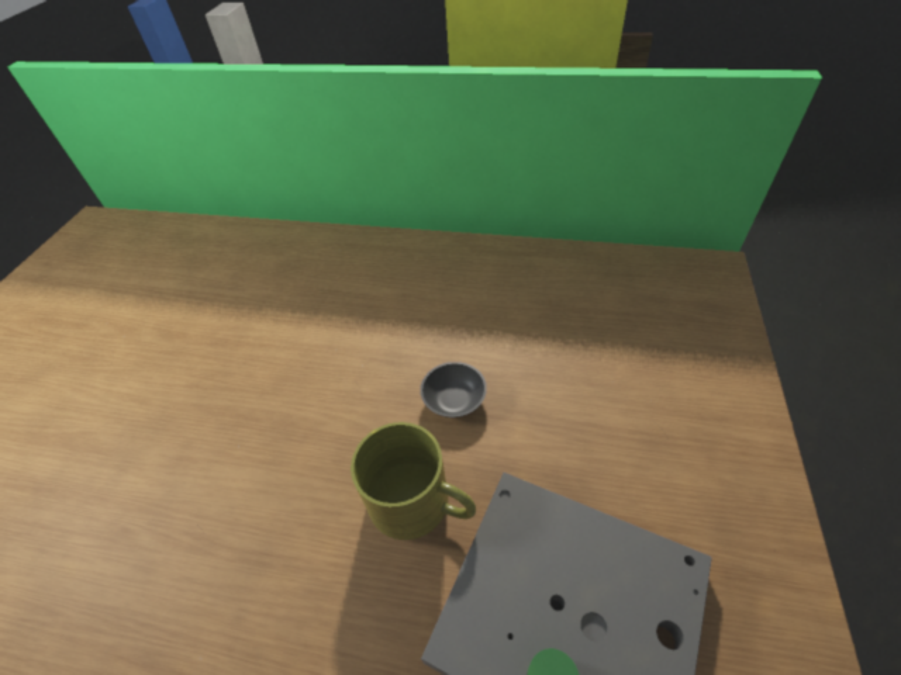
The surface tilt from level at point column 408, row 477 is 0°.
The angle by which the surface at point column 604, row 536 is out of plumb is 90°.
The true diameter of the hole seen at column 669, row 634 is 2.2 cm.
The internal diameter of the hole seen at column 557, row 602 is 1.3 cm.
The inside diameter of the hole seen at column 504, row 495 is 1.1 cm.
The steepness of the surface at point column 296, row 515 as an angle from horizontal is 0°.
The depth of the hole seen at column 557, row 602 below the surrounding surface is 2.0 cm.
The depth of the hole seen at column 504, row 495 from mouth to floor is 0.3 cm.
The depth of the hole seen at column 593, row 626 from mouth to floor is 0.5 cm.
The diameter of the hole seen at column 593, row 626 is 2.2 cm.
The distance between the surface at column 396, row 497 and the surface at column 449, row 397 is 13.7 cm.
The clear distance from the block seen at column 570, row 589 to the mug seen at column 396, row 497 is 1.1 cm.
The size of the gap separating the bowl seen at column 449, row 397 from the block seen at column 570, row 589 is 8.2 cm.
